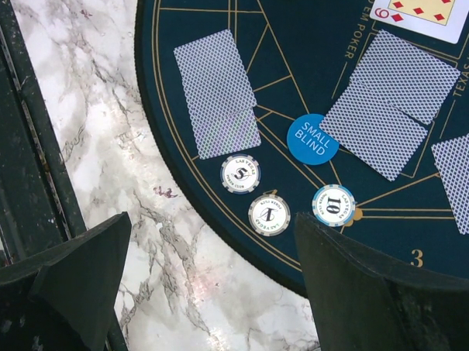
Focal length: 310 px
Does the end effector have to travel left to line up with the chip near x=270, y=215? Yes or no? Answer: no
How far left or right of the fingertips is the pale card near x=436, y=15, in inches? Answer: right: 9 in
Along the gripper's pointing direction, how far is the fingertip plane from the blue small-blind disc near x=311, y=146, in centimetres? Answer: approximately 13 cm
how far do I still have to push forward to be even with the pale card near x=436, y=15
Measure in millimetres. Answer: approximately 235 mm
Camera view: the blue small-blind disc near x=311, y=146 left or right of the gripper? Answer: right
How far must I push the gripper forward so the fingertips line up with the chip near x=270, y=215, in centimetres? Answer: approximately 8 cm
